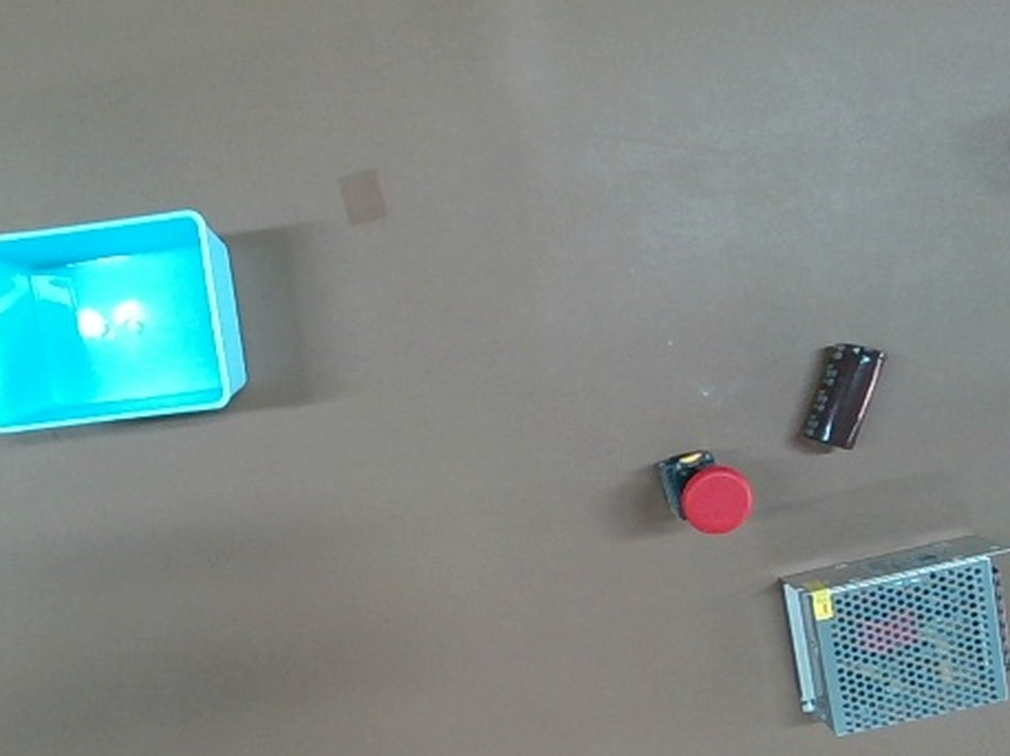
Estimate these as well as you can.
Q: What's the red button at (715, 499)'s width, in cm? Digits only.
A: 4.0
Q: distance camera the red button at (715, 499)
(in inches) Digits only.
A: 18.8
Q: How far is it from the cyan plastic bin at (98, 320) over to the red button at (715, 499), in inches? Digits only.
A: 15.5
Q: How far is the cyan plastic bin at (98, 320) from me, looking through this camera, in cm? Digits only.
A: 54.3
